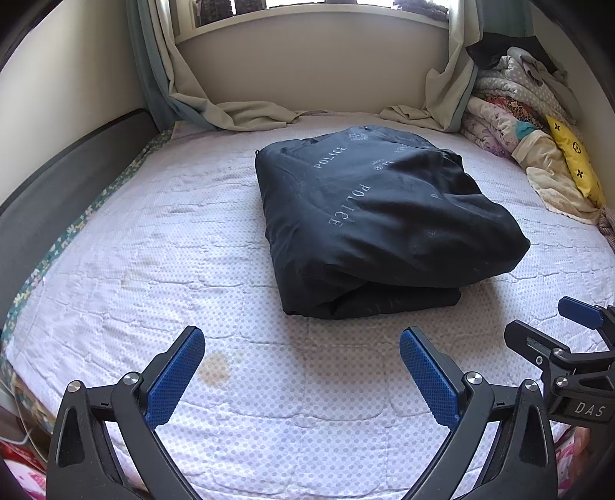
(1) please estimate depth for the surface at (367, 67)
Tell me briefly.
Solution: Close to 0.704 m.
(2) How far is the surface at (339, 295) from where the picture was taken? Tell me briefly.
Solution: The depth is 0.204 m.
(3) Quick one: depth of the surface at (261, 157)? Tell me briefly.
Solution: I'd estimate 0.346 m.
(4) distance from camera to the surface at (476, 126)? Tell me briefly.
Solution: Approximately 0.594 m.
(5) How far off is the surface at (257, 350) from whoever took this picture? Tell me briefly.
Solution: About 0.217 m.
